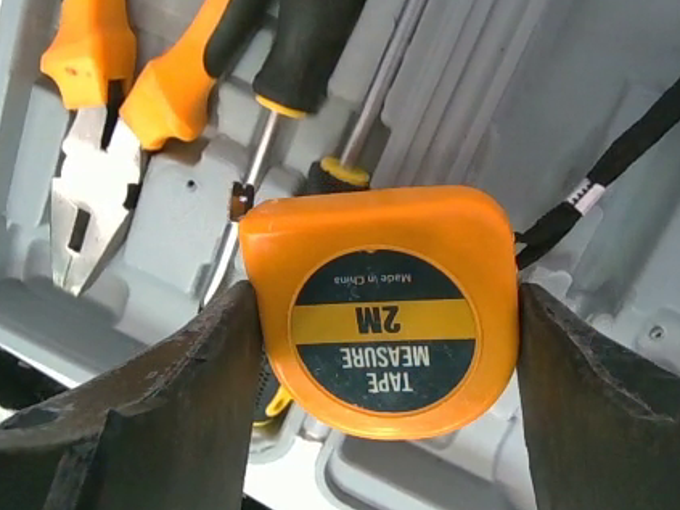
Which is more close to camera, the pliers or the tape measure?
the tape measure
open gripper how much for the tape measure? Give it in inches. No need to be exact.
about 2 in
